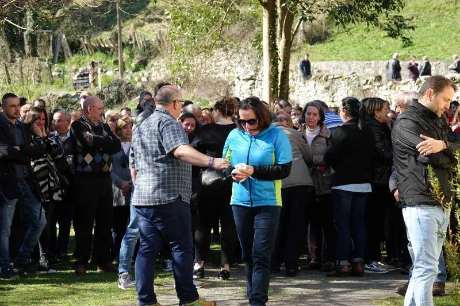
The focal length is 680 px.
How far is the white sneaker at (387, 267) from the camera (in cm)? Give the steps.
Opposite edges: (377, 262), (395, 269)
Physical span across the line of sight ≈ 24.7 cm
Span in pixels = √((395 - 377)² + (269 - 262)²) = 19 px
Depth = focal length · physical span / span in pixels = 680 · 24.7 / 19 = 884.0 cm
